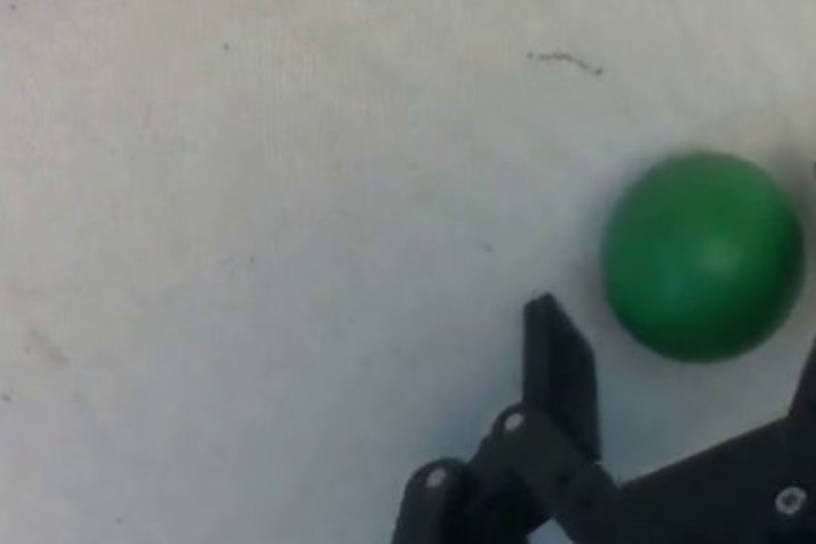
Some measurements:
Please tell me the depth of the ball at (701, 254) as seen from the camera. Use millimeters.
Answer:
235 millimeters.
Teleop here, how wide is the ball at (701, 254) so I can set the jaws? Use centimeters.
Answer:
4.3 centimeters.
